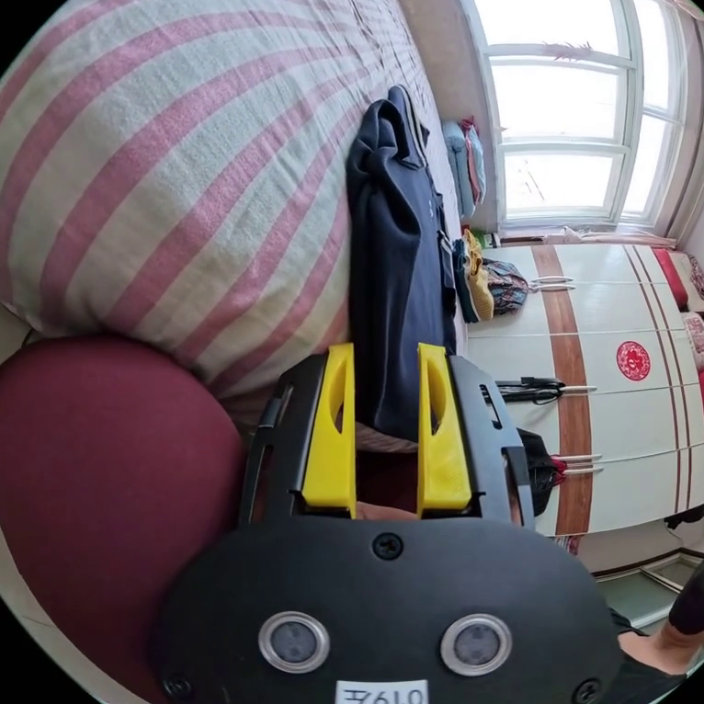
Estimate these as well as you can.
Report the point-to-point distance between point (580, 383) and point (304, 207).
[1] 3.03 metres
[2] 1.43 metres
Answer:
1
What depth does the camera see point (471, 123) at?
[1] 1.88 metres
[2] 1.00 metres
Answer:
1
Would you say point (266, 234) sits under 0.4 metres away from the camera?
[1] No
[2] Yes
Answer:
2
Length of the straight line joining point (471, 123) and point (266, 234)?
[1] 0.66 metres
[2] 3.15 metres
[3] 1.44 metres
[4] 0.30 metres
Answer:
2
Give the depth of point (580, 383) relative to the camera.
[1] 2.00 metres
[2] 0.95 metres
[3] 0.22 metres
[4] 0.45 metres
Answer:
1
